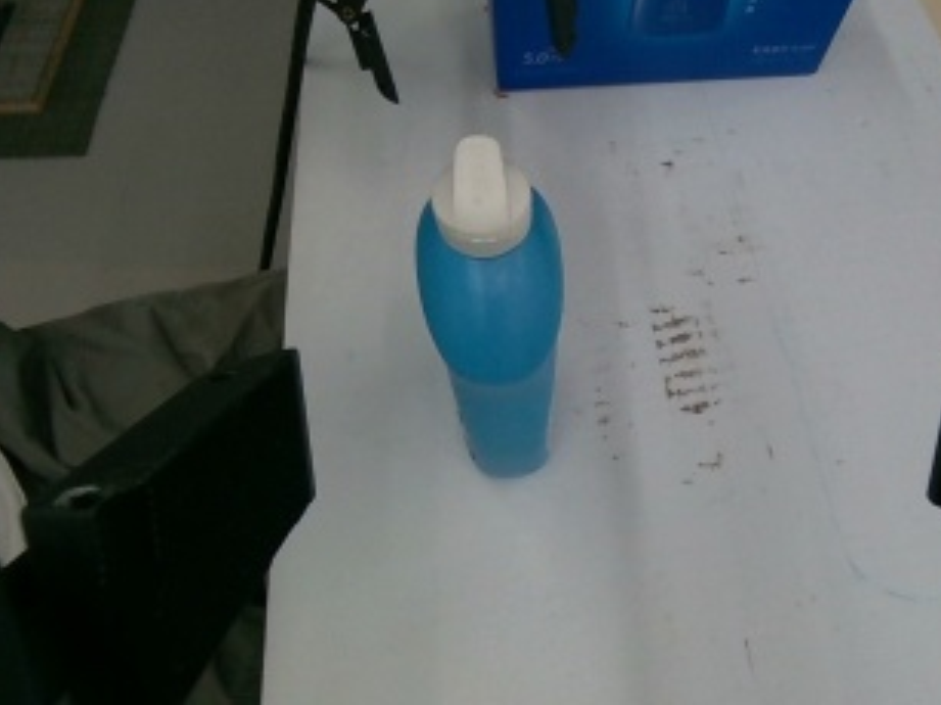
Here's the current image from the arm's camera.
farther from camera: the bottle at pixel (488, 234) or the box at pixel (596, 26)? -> The box, it's more distant.
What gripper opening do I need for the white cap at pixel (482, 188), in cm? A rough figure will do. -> Roughly 3 cm.
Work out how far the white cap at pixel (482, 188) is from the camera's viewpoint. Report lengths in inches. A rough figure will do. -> Around 8 in.
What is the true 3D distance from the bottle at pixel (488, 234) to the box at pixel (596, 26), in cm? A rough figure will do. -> About 30 cm apart.
